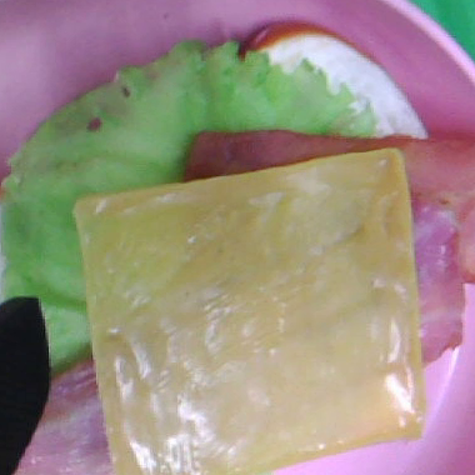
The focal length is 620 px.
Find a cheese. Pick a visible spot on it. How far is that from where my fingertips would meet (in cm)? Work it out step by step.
Where the fingertips would meet: at (283, 337), depth ~ 12.1 cm
Cheese: at (251, 296), depth ~ 16.4 cm
Forward = object depth - fingertip depth = 16.4 - 12.1 = 4.3 cm
Right of the fingertips ~ -0.8 cm
Down from the fingertips ~ 0.1 cm
Total distance = sqrt(forward**2 + right**2 + down**2) = sqrt(4.3**2 + (-0.8)**2 + 0.1**2) = 4.4 cm
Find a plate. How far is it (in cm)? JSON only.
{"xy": [49, 33], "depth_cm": 15.5}
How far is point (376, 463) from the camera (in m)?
0.21
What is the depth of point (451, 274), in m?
0.18
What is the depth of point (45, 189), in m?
0.15
